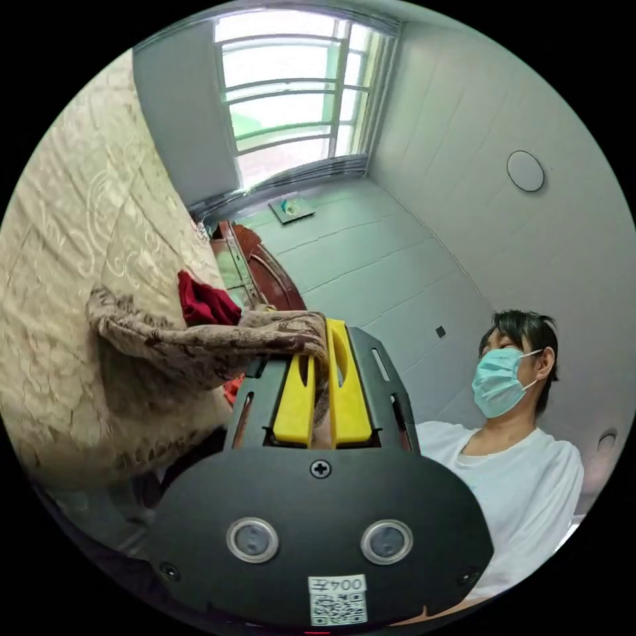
What's the range from the camera to point [310, 167] in centimeters? Round it. Digits only. 237
Can you tell if point [378, 316] is more than 300 cm away from the camera? no
How much is the distance from point [420, 273] to point [368, 260] in centimeters? Round it. Digits only. 74
Which is the far one, point [244, 264] or point [391, 264]? point [391, 264]
How far away from the viewer does point [211, 224] sit in centimeters? Round it. Digits only. 214
